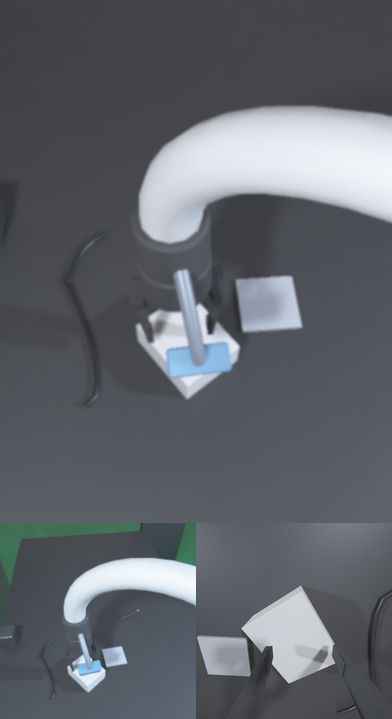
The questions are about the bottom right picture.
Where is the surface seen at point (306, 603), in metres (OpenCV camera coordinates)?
(0.013, -0.018, 0.126)

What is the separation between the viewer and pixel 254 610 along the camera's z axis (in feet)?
0.579

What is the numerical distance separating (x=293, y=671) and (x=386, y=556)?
17.8 centimetres

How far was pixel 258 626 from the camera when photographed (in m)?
0.137

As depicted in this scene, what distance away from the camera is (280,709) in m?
0.260

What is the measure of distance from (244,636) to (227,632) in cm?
2.5

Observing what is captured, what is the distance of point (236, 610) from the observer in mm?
177

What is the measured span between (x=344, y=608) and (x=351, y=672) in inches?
3.98

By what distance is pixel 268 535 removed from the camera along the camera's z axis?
141 millimetres

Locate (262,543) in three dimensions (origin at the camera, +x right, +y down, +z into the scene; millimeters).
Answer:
(-37, -89, 144)

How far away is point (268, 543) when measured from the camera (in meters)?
0.144

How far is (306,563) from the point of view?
0.152 m

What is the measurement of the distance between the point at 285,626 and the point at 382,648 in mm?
164

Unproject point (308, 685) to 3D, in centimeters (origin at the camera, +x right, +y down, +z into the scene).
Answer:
(2.7, 11.9, 23.1)

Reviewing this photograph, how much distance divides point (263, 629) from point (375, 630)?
153mm

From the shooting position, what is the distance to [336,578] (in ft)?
0.517

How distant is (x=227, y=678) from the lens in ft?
0.750
